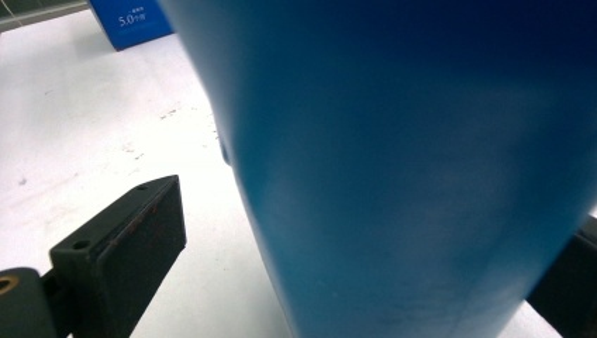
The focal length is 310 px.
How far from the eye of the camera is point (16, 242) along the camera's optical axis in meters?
0.197

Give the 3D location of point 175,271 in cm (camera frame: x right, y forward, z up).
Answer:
(-6.9, 17.3, -5.8)

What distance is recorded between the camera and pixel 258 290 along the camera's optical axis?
0.162 m

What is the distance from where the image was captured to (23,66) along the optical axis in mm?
388

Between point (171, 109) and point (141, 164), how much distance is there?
7.3 centimetres

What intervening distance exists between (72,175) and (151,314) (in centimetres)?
14.6

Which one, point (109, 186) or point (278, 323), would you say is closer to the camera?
point (278, 323)

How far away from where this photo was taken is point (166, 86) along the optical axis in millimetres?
319

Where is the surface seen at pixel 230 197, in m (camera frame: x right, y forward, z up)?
(-0.045, 0.208, -0.019)

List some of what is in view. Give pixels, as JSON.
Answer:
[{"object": "bottle", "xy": [394, 162]}]

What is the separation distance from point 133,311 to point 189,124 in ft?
0.724

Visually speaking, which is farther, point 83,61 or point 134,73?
point 83,61

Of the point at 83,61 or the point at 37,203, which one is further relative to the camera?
the point at 83,61

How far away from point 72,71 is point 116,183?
0.235 m

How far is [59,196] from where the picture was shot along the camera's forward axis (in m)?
0.222

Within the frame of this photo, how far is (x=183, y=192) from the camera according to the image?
215 mm

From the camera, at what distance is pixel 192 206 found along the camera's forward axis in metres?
0.205

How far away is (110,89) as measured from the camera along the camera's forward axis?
1.070 ft
